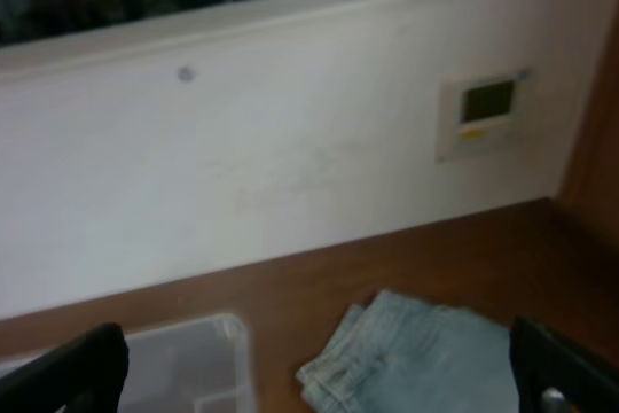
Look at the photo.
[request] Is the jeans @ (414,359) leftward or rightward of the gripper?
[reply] right
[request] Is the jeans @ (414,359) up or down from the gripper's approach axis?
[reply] down
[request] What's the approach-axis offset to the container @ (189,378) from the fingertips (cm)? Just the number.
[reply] 24.1
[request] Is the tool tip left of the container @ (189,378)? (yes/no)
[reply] no
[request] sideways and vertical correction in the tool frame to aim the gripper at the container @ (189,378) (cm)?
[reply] left 13.5 / down 29.7
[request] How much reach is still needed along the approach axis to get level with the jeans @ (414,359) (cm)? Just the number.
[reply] 25.1
